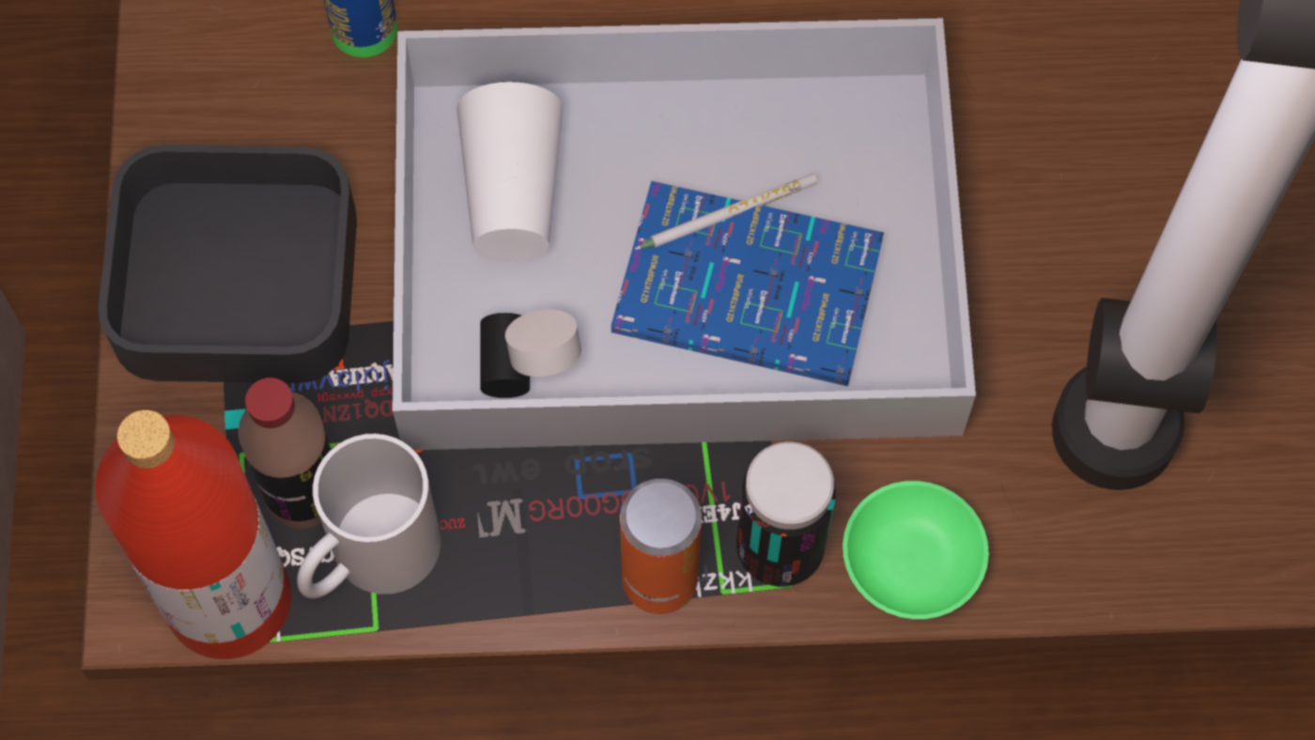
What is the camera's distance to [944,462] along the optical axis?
1749 mm

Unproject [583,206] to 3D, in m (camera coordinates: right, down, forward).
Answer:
(-0.055, -0.122, 1.823)

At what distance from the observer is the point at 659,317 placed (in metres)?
1.773

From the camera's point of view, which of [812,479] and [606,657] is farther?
[606,657]

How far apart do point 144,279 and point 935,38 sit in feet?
1.990

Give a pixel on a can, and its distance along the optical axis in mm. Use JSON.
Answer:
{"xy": [660, 546], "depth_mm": 1581}

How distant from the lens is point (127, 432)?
1.420 meters

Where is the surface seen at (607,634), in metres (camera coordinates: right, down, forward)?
(-0.035, 0.183, 1.698)

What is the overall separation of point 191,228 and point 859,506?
53.6 cm

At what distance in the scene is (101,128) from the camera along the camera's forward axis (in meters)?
2.594

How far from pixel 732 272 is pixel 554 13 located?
266mm

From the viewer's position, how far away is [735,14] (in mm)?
1893

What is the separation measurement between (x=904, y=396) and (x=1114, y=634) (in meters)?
0.222

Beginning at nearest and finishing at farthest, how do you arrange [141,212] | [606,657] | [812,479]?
[812,479], [606,657], [141,212]

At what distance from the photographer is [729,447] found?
175.1cm

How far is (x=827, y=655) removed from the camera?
2.371 m

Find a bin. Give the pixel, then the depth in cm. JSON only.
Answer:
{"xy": [229, 264], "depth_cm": 180.3}

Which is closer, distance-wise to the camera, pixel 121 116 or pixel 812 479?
pixel 812 479

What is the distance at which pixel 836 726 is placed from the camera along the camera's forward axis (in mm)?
2344
